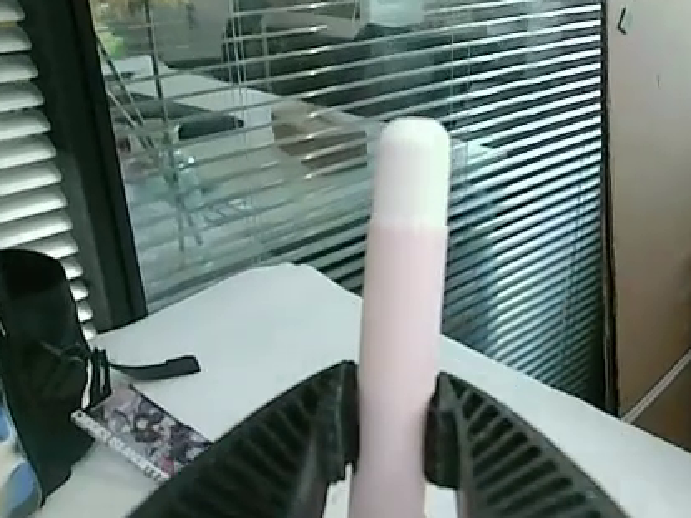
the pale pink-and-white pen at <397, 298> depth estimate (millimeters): 124
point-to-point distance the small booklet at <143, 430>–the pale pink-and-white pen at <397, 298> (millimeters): 439
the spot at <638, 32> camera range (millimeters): 987
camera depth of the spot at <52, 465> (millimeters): 503
